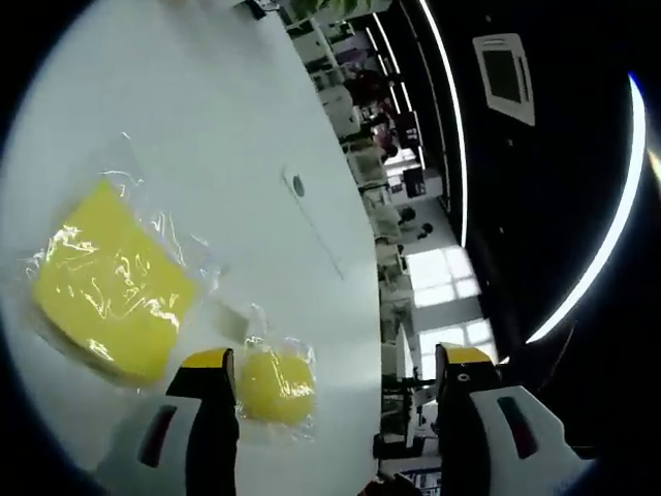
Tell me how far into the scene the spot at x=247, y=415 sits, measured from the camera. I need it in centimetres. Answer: The camera is 15.0 cm from the spot at x=247, y=415.
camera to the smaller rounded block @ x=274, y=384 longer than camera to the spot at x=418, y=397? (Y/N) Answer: N
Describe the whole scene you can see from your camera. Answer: You are looking through a wide, sideways-tilted view at a white table with yellow items in clear plastic on it, and your gripper's two fingers are at the edge of the view. Beyond the table is an office-like room with people, desks and bright windows. The ceiling is dark, with long strips of white light.
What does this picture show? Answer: It shows your gripper over a white table holding yellow items wrapped in clear plastic, with a busy office-like room in the background.
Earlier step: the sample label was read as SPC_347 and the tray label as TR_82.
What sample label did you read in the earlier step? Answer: SPC_347
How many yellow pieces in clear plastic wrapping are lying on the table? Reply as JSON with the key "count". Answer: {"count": 2}
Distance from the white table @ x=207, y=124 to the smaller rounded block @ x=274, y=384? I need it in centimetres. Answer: About 26.8 cm.
